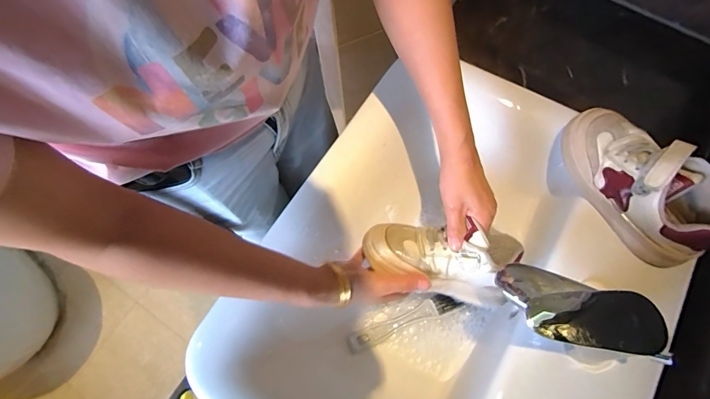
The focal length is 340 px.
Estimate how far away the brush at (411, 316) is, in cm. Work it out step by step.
Edges: (348, 345), (453, 299)
Actual span across the line of sight ≈ 16.0 cm
Span in pixels = √((453 − 348)² + (345 − 299)²) = 115 px
Depth = focal length × actual span ÷ span in pixels = 340 × 16.0 ÷ 115 = 47.3 cm
